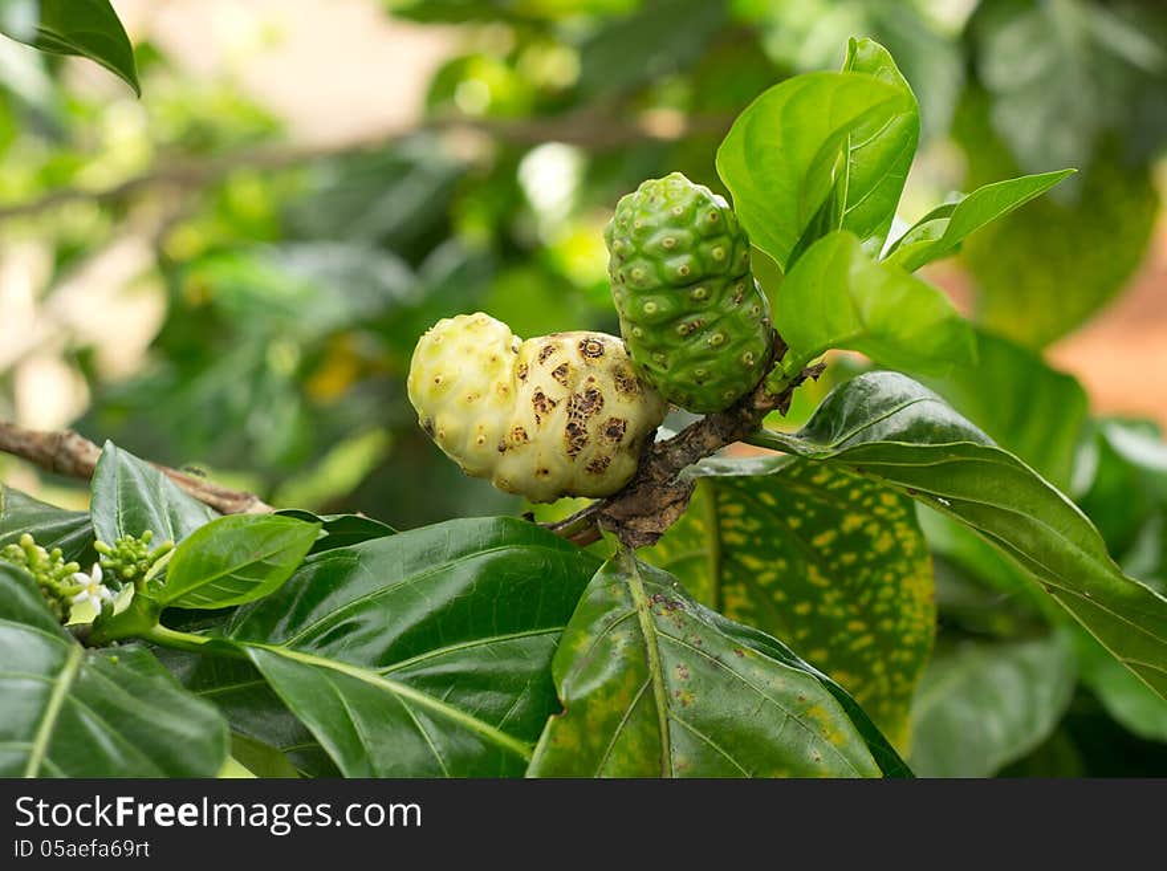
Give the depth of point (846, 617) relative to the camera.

0.643 metres

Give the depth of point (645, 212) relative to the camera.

0.501 metres

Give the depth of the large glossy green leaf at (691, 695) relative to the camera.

0.510 metres

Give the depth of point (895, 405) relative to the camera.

0.542 metres

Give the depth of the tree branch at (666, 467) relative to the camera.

0.547 metres

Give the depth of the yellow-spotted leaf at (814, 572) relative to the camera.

0.636 metres

